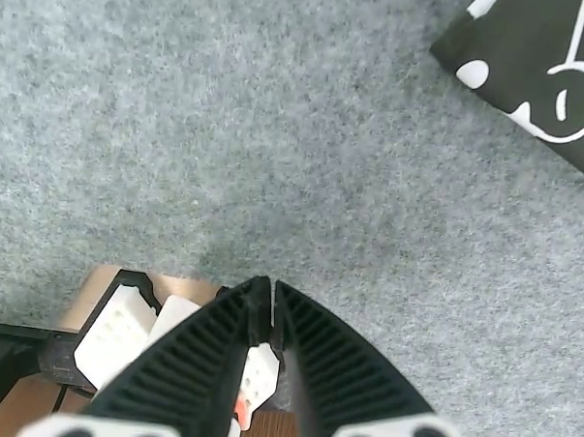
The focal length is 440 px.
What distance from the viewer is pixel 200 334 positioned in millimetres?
106

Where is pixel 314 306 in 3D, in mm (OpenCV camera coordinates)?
(6, 24, 118)

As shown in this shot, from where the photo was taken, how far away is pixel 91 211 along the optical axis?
211 mm

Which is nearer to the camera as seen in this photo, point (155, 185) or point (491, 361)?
point (155, 185)

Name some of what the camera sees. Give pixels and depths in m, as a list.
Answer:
- black cloth shirt (533, 65): 0.147 m

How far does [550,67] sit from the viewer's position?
5.80 inches

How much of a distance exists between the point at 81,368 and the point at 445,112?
225 millimetres

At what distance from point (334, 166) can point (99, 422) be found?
137 millimetres

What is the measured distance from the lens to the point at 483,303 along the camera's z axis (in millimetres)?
216

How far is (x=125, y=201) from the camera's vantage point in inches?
8.14

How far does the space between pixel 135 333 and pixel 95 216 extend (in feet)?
0.205

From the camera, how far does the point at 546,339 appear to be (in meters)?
0.225

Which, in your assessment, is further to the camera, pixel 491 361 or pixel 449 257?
pixel 491 361

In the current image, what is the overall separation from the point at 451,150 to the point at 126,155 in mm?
140

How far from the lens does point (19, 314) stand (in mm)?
249

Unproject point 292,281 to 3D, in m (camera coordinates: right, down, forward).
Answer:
(0.000, 0.032, 0.220)

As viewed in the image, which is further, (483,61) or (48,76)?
(48,76)

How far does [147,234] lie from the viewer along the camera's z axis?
0.701 feet
